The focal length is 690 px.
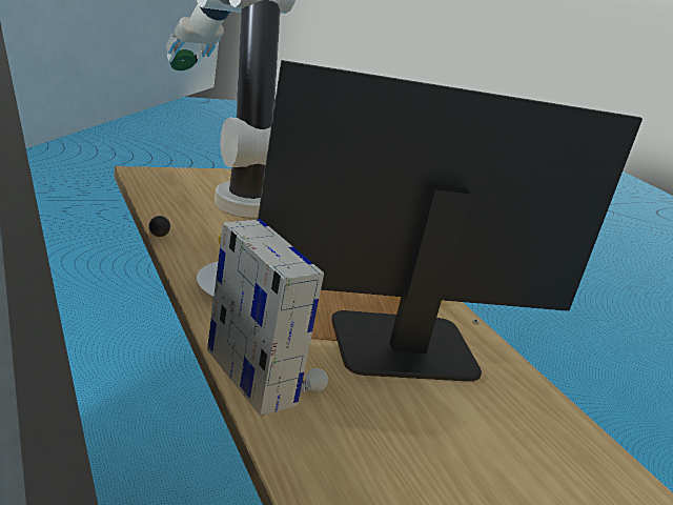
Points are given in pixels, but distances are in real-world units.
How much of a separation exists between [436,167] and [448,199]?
0.156 feet

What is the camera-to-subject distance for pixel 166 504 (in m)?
1.833

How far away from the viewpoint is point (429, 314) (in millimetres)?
1042

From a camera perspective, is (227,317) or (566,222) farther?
(566,222)

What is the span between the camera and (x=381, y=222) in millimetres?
989

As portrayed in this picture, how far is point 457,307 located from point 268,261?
0.532 meters

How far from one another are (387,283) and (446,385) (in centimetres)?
17.6

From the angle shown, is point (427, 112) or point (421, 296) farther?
point (421, 296)

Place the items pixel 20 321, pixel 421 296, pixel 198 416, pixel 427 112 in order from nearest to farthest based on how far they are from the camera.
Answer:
pixel 20 321 → pixel 427 112 → pixel 421 296 → pixel 198 416

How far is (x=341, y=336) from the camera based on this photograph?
107.6 centimetres

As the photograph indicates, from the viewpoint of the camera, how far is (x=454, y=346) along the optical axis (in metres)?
1.111

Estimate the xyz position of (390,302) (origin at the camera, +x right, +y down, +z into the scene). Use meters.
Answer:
(0.097, 0.089, 1.226)

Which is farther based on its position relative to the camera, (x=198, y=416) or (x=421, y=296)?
(x=198, y=416)

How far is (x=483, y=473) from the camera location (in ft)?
2.845

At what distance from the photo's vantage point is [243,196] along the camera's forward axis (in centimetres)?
145.0

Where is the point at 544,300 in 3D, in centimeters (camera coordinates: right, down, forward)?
(33.2, 7.6, 109.7)

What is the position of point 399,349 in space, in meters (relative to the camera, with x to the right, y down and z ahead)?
(0.097, 0.151, 1.063)

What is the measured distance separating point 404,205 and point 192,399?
1.480 m

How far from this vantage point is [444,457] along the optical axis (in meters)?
0.882

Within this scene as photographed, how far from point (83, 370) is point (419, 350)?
155.1 cm

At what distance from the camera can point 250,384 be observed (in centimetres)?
89.7

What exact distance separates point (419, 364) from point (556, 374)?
1940 mm

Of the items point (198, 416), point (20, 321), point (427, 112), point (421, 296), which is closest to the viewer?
point (20, 321)
